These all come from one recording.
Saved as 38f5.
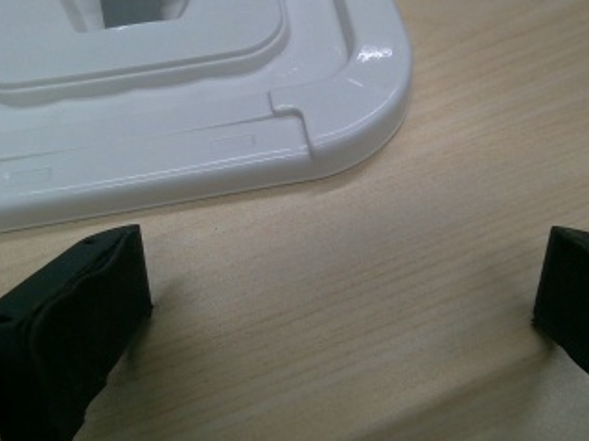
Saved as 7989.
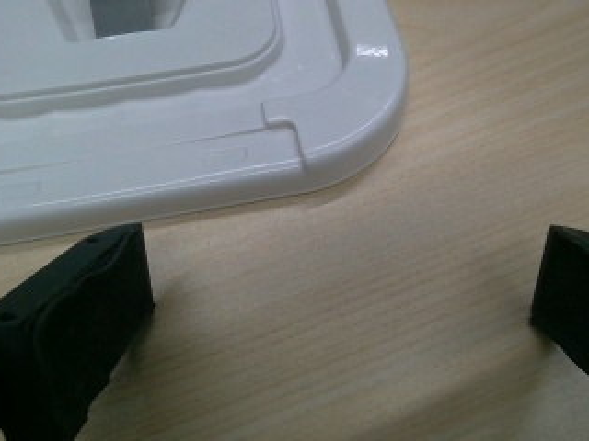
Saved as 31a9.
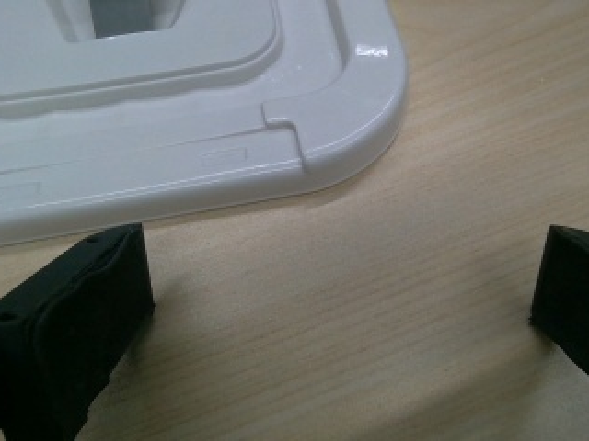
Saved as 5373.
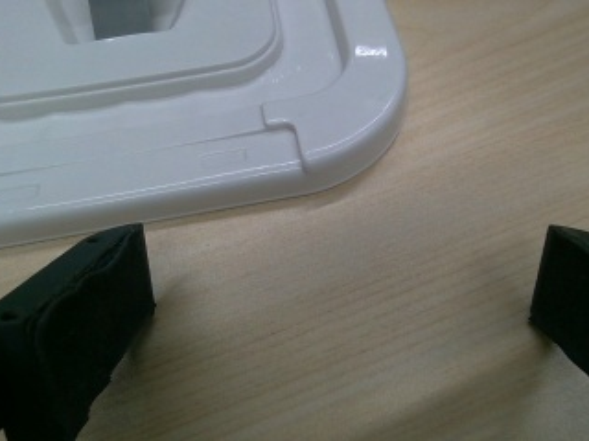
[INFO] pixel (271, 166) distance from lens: 10.5 cm.
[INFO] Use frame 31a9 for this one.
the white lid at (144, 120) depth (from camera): 11.9 cm.
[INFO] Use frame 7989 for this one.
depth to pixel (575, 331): 7.4 cm.
